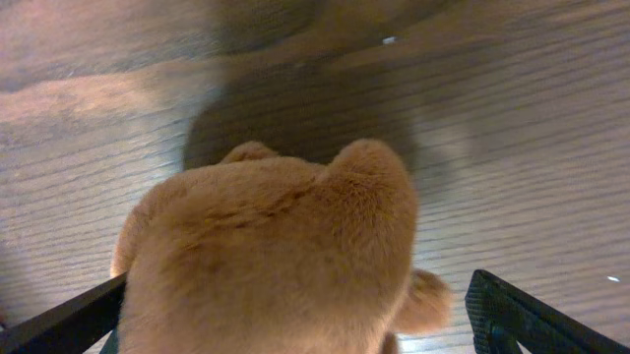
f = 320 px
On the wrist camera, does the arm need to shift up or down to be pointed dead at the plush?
Move up in the image.

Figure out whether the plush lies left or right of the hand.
Left, judging by the image.

